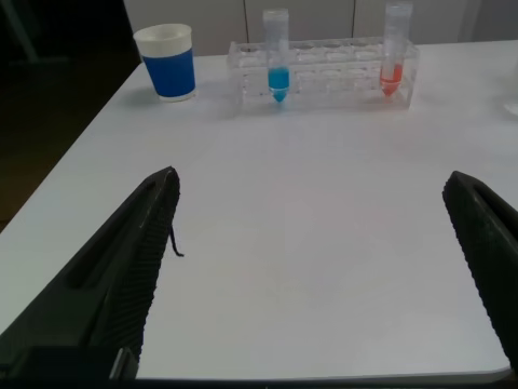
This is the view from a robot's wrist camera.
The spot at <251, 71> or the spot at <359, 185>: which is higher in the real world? The spot at <251, 71>.
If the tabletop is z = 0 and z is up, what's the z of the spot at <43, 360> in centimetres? Roughly 16.8 centimeters.
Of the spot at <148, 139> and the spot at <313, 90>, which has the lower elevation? The spot at <148, 139>.
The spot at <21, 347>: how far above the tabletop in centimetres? Roughly 16.8 centimeters.
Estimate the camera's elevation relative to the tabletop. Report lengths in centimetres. Roughly 22.6 centimeters.
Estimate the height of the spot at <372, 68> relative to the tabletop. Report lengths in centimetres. Roughly 4.8 centimeters.
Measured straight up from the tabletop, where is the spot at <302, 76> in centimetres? Roughly 4.2 centimeters.
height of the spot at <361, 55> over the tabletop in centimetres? Roughly 6.2 centimeters.
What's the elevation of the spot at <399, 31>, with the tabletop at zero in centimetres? Roughly 9.5 centimeters.
